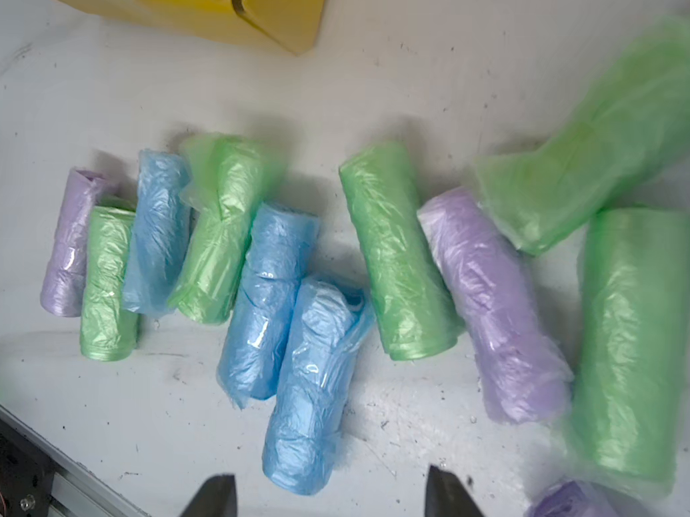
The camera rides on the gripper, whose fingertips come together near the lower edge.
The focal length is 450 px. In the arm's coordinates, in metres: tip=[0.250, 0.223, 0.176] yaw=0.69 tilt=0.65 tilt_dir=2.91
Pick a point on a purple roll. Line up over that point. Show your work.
Purple roll: at (524, 370)
Where the gripper would land: (457, 356)
Gap right in the image ≈ 0.034 m
Gap up in the image ≈ 0.004 m
Image right, in the arm's axes = (cos(yaw), sin(yaw)) = (cos(0.69), sin(0.69)) = (0.771, 0.637)
Image up, in the arm's axes = (-sin(yaw), cos(yaw)) = (-0.637, 0.771)
Move = gap right × image right + gap up × image up = 0.034 × (0.771, 0.637) + 0.004 × (-0.637, 0.771) = (0.024, 0.025) m
Target = tip + move = (0.250, 0.223) + (0.024, 0.025) = (0.274, 0.248) m
Length of the move = √(0.024² + 0.025²) = 0.035 m
Lined up already (within 0.02 m)? 0.035 ≥ 0.02, so no
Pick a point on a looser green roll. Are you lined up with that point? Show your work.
Looser green roll: at (421, 325)
Where the gripper would land: (457, 356)
Gap right in the image ≈ -0.012 m
Gap up in the image ≈ 0.019 m
Image right, in the arm's axes = (cos(yaw), sin(yaw)) = (cos(0.69), sin(0.69)) = (0.771, 0.637)
Image up, in the arm's axes = (-sin(yaw), cos(yaw)) = (-0.637, 0.771)
Move = gap right × image right + gap up × image up = -0.012 × (0.771, 0.637) + 0.019 × (-0.637, 0.771) = (-0.021, 0.007) m
Target = tip + move = (0.250, 0.223) + (-0.021, 0.007) = (0.229, 0.230) m
Length of the move = √((-0.021)² + 0.007²) = 0.022 m
Lined up (within 0.02 m)? 0.022 ≥ 0.02, so no
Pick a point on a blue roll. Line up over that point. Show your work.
Blue roll: at (333, 322)
Where the gripper would land: (457, 356)
Gap right in the image ≈ -0.059 m
Gap up in the image ≈ 0.018 m
Image right, in the arm's axes = (cos(yaw), sin(yaw)) = (cos(0.69), sin(0.69)) = (0.771, 0.637)
Image up, in the arm's axes = (-sin(yaw), cos(yaw)) = (-0.637, 0.771)
Move = gap right × image right + gap up × image up = -0.059 × (0.771, 0.637) + 0.018 × (-0.637, 0.771) = (-0.057, -0.024) m
Target = tip + move = (0.250, 0.223) + (-0.057, -0.024) = (0.193, 0.199) m
Length of the move = √((-0.057)² + (-0.024)²) = 0.062 m
Lined up already (within 0.02 m)? 0.062 ≥ 0.02, so no
